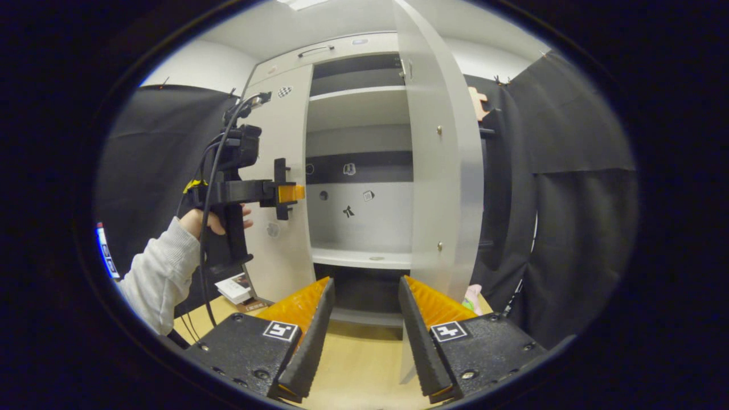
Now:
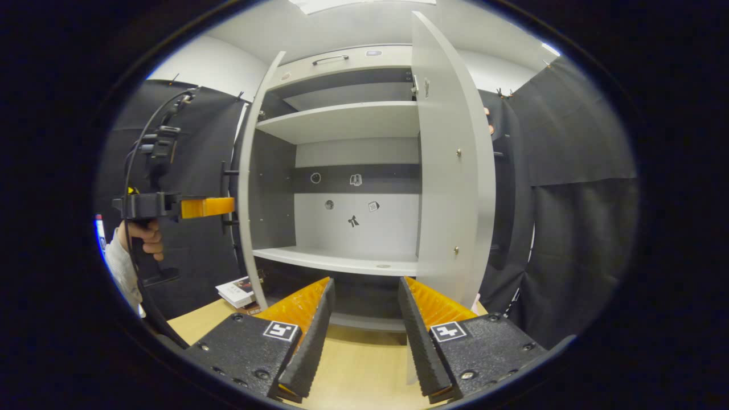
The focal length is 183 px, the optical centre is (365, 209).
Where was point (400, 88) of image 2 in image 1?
[389, 74]
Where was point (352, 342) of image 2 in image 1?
[350, 336]
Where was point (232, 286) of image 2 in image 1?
[230, 282]
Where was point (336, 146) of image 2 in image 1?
[328, 136]
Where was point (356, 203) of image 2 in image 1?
[351, 192]
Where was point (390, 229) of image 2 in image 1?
[386, 219]
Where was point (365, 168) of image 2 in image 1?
[359, 156]
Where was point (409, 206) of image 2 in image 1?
[403, 195]
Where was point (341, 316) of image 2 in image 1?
[337, 311]
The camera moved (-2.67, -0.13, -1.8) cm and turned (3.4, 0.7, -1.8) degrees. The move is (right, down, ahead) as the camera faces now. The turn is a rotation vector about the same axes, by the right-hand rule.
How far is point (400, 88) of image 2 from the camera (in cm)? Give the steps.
Same point in image 1: (389, 74)
Lens distortion: too large to triangulate
Depth ≈ 45.1 cm
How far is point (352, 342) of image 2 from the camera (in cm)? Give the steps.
Same point in image 1: (350, 336)
Lens distortion: too large to triangulate
Depth ≈ 45.0 cm
